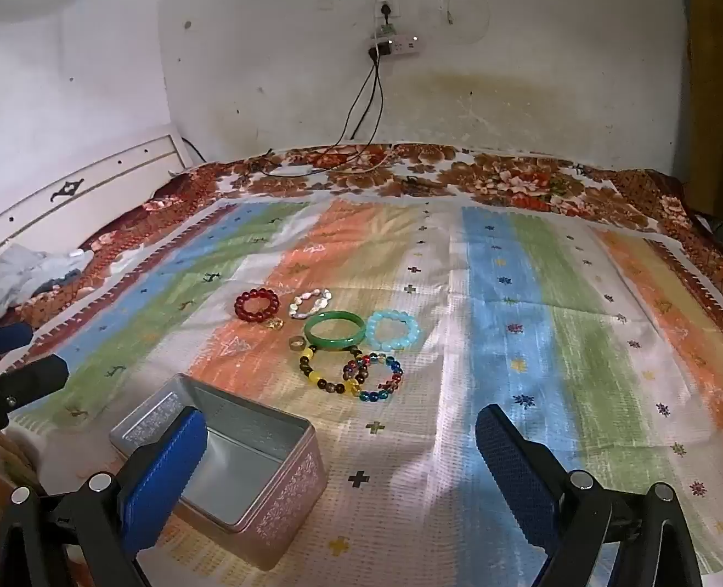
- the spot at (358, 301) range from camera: 18.1 in.
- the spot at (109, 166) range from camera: 36.2 in.
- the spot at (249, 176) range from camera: 43.4 in.
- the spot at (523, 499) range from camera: 2.7 in.
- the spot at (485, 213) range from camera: 29.2 in.
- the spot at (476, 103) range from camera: 37.9 in.
